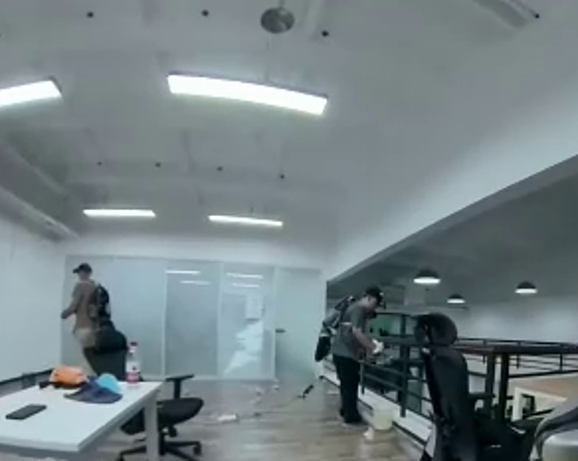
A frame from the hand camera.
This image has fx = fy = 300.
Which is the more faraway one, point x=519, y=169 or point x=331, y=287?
Point x=331, y=287

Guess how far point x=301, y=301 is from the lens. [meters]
About 5.87 meters

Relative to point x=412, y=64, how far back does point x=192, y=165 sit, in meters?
About 2.39 meters

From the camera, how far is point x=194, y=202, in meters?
About 6.24 meters

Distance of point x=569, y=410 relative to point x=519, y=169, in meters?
About 2.20 meters

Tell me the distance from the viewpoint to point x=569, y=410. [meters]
About 0.10 meters

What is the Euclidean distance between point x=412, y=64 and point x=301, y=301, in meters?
About 4.44 meters

